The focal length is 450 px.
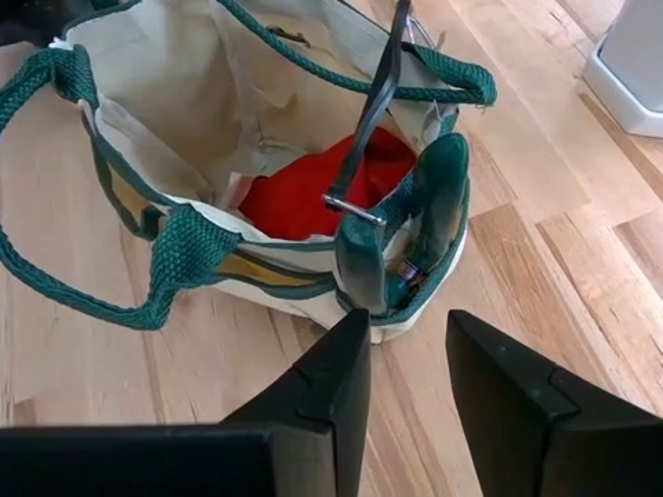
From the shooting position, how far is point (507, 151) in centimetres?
32.4

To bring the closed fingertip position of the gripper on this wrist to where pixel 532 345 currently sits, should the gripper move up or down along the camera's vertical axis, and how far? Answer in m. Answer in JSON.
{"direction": "down", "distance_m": 0.040}

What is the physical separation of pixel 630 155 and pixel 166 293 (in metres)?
0.326

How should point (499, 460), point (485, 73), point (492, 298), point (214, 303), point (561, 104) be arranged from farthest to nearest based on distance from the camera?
1. point (561, 104)
2. point (214, 303)
3. point (492, 298)
4. point (485, 73)
5. point (499, 460)

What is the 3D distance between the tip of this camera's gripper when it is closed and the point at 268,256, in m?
0.062

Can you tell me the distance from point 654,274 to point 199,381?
11.66 inches

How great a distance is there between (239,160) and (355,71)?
0.359 feet

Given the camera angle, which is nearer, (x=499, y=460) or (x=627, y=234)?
(x=499, y=460)

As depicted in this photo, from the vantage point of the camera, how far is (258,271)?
0.516 feet

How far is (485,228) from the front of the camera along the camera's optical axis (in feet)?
0.983

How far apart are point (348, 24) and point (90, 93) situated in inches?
4.25

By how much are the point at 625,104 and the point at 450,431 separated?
0.860 ft

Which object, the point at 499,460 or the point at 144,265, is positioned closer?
the point at 499,460

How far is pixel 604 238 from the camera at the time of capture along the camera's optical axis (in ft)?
0.931

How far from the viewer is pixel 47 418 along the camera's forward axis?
0.289m

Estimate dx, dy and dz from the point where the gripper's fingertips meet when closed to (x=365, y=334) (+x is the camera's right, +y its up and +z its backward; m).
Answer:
(-0.014, 0.002, 0.018)

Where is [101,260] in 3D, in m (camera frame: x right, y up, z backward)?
(-0.163, -0.008, -0.334)

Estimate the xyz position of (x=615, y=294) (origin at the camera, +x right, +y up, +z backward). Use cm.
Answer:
(18.0, -2.9, -26.6)

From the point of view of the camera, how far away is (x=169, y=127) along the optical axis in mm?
244

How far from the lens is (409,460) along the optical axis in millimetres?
245

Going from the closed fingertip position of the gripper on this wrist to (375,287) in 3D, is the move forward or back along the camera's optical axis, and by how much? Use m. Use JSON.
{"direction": "forward", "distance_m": 0.030}

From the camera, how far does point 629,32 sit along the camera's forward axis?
285 millimetres

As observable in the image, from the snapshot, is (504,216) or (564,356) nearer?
(564,356)

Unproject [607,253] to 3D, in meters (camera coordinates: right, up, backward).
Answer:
(0.182, -0.003, -0.279)

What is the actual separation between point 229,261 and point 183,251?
0.017 m

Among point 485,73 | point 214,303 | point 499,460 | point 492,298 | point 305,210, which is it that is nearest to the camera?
point 499,460

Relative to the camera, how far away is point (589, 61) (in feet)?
1.075
